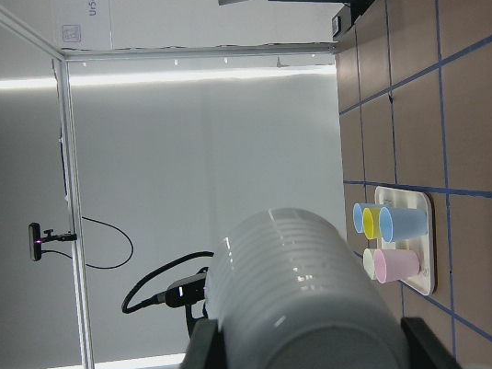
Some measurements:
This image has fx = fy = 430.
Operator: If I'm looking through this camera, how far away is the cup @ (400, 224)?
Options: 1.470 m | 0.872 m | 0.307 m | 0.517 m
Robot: 0.872 m
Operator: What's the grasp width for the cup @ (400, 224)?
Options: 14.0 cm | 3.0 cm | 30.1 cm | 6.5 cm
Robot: 6.5 cm
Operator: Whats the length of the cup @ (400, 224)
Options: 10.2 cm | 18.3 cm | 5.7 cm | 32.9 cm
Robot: 10.2 cm
